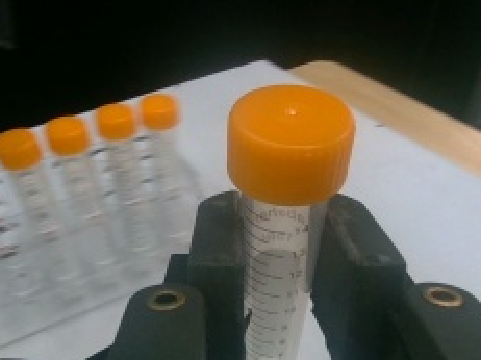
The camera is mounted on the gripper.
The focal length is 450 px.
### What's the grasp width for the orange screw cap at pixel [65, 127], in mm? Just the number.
17

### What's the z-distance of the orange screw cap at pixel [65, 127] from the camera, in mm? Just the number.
216

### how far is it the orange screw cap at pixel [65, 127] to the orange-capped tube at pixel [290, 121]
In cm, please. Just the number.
17.7

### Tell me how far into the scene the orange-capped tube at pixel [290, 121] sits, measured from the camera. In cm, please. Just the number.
6.8

